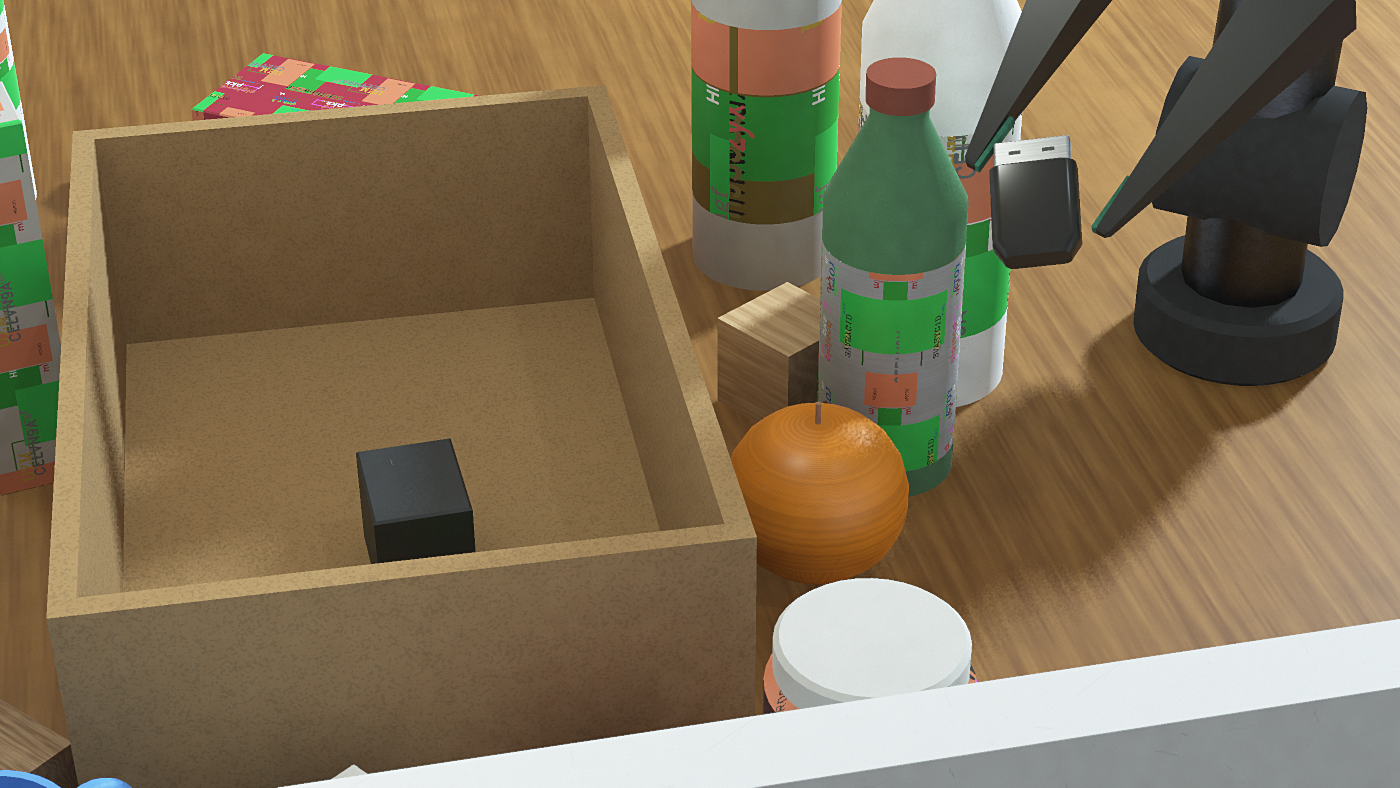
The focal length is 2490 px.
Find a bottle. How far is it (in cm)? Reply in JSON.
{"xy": [895, 273], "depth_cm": 108.8}
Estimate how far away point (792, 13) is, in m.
1.22
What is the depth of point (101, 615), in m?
0.90
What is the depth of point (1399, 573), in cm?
110.7
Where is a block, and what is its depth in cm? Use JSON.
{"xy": [769, 352], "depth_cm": 117.8}
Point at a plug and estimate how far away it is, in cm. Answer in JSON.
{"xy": [1035, 202], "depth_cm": 88.0}
